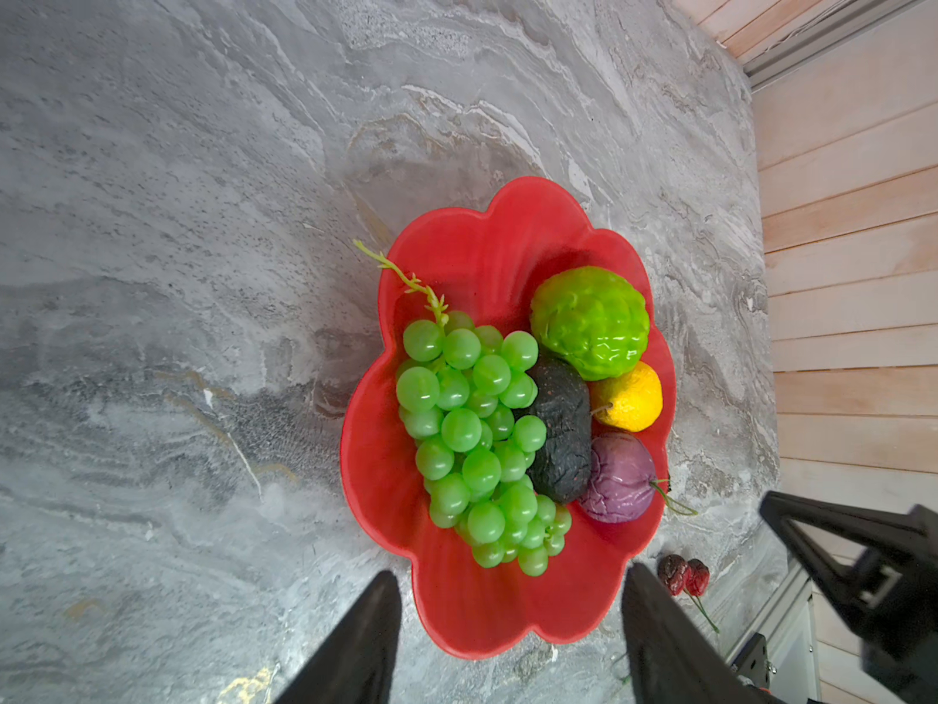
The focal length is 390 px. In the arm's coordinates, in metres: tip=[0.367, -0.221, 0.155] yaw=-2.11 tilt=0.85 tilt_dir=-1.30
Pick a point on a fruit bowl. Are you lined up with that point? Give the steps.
Fruit bowl: at (489, 256)
Where the gripper would land if it went straight down: (372, 516)
Gap right in the picture ≈ 0.072 m
Gap up in the picture ≈ 0.126 m
Picture right, in the arm's axes = (cos(yaw), sin(yaw)) = (cos(-2.11), sin(-2.11)) = (-0.513, -0.858)
Picture up, in the arm's axes = (-sin(yaw), cos(yaw)) = (0.858, -0.513)
Move = gap right × picture right + gap up × picture up = 0.072 × (-0.513, -0.858) + 0.126 × (0.858, -0.513) = (0.071, -0.126) m
New position = tip + move = (0.367, -0.221) + (0.071, -0.126) = (0.438, -0.347) m
Distance to move = √(0.071² + (-0.126)²) = 0.145 m
Lined up (within 0.02 m)? 0.145 ≥ 0.02, so no
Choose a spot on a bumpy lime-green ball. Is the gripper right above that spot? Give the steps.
Bumpy lime-green ball: at (590, 320)
Where the gripper would land if it went straight down: (372, 516)
Gap right in the picture ≈ 0.120 m
Gap up in the picture ≈ 0.089 m
Picture right, in the arm's axes = (cos(yaw), sin(yaw)) = (cos(-2.11), sin(-2.11)) = (-0.513, -0.858)
Picture up, in the arm's axes = (-sin(yaw), cos(yaw)) = (0.858, -0.513)
Move = gap right × picture right + gap up × picture up = 0.120 × (-0.513, -0.858) + 0.089 × (0.858, -0.513) = (0.015, -0.149) m
New position = tip + move = (0.367, -0.221) + (0.015, -0.149) = (0.382, -0.370) m
Distance to move = √(0.015² + (-0.149)²) = 0.150 m
Lined up (within 0.02 m)? 0.150 ≥ 0.02, so no
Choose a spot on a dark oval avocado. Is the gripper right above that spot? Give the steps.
Dark oval avocado: at (559, 427)
Where the gripper would land if it went straight down: (372, 516)
Gap right in the picture ≈ 0.105 m
Gap up in the picture ≈ 0.031 m
Picture right, in the arm's axes = (cos(yaw), sin(yaw)) = (cos(-2.11), sin(-2.11)) = (-0.513, -0.858)
Picture up, in the arm's axes = (-sin(yaw), cos(yaw)) = (0.858, -0.513)
Move = gap right × picture right + gap up × picture up = 0.105 × (-0.513, -0.858) + 0.031 × (0.858, -0.513) = (-0.027, -0.106) m
New position = tip + move = (0.367, -0.221) + (-0.027, -0.106) = (0.340, -0.327) m
Distance to move = √((-0.027)² + (-0.106)²) = 0.109 m
Lined up (within 0.02 m)? 0.109 ≥ 0.02, so no
